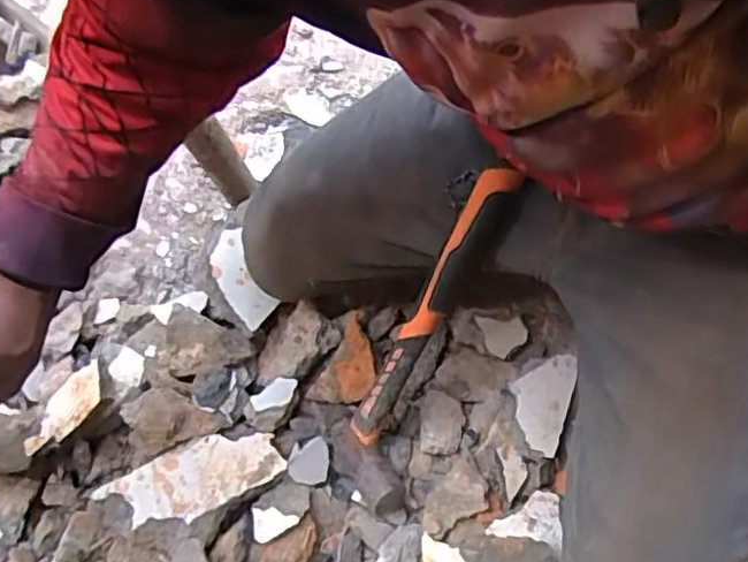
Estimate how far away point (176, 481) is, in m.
0.65
